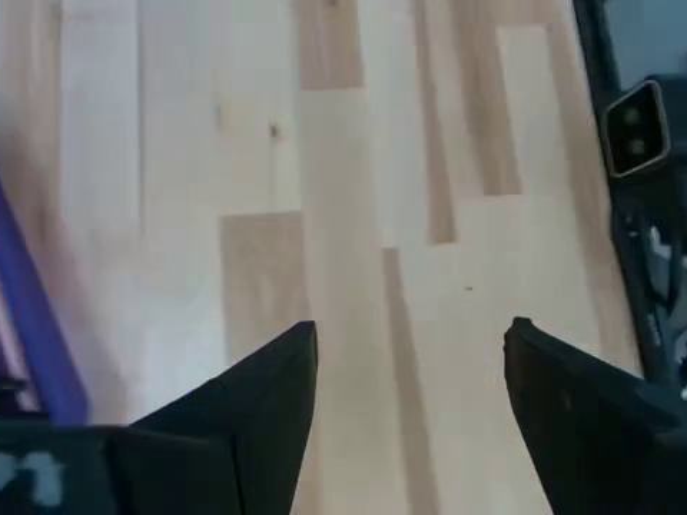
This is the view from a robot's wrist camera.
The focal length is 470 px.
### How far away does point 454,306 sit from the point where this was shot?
0.259 m

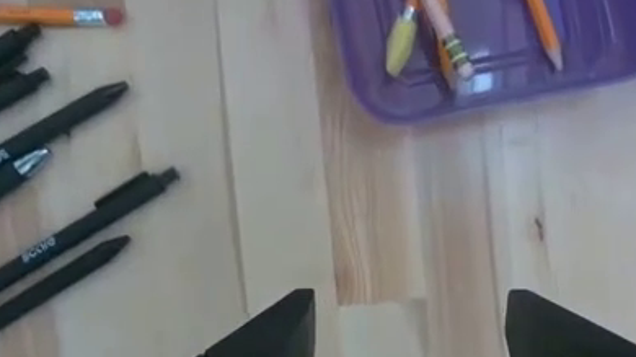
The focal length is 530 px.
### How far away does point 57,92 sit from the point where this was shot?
0.268 m

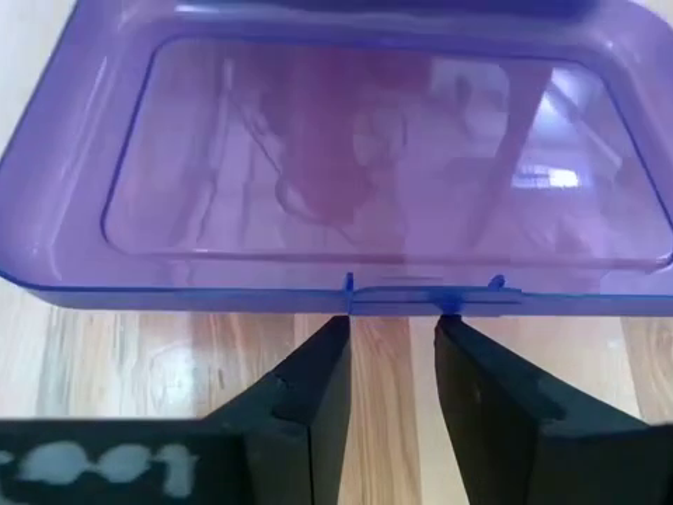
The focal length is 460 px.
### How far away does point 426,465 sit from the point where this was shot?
0.158 m

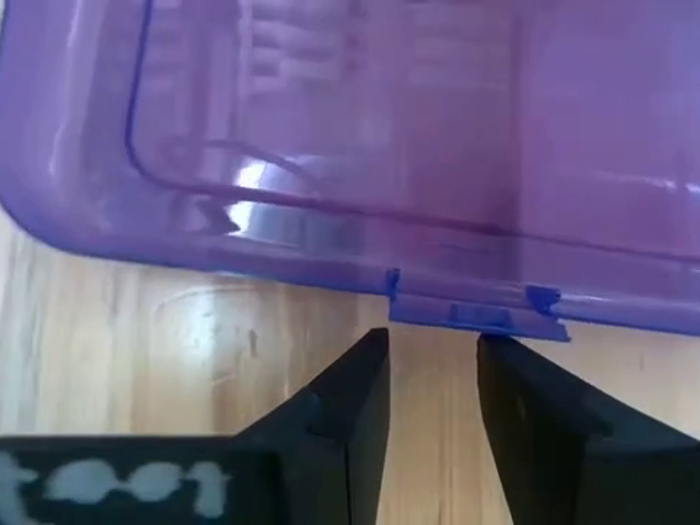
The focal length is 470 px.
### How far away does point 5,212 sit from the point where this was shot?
0.127 m

